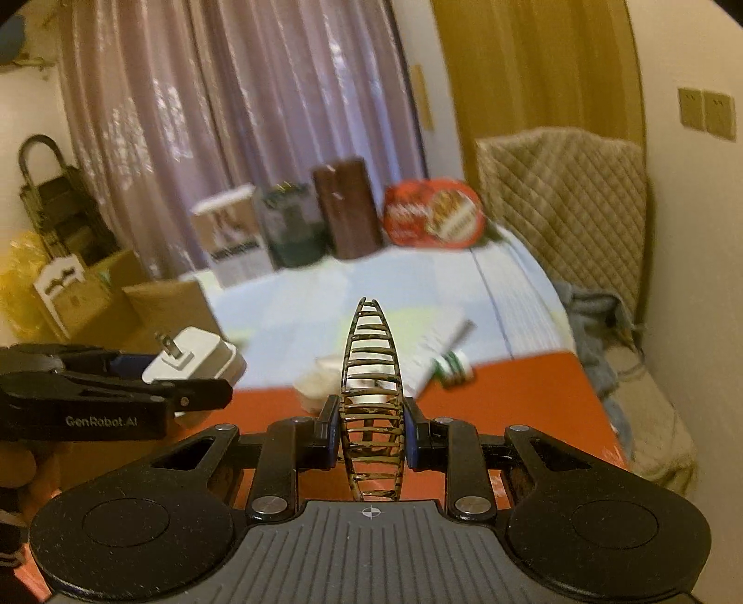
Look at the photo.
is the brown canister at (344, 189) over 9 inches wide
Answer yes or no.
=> No
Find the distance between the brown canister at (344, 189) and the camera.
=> From the lens, the brown canister at (344, 189) is about 24.2 inches away.
